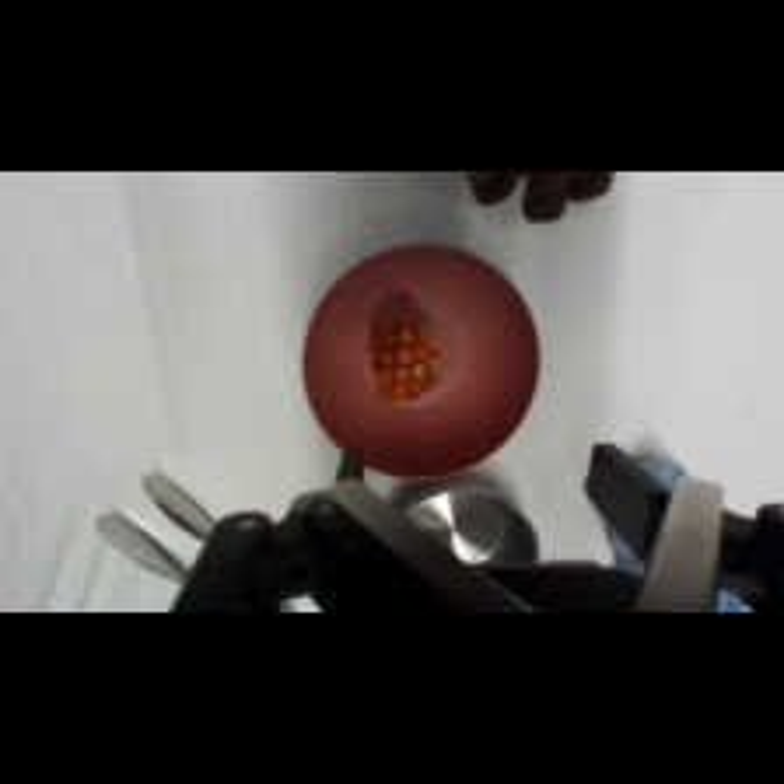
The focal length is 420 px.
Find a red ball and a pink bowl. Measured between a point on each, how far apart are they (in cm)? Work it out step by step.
Red ball: at (404, 351), depth ≈ 35.2 cm
Pink bowl: at (334, 393), depth ≈ 33.7 cm
Offset in the image plane ≈ 6.6 cm
Depth offset = 35.2 - 33.7 = 1.5 cm
Distance = sqrt(offset in the image plane^2 + depth offset^2) = sqrt(6.6^2 + 1.5^2) = 6.8 cm
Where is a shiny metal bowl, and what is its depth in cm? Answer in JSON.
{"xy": [460, 516], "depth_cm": 39.7}
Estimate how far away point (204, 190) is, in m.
0.329
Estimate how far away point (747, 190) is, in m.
0.336
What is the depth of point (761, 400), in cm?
37.9
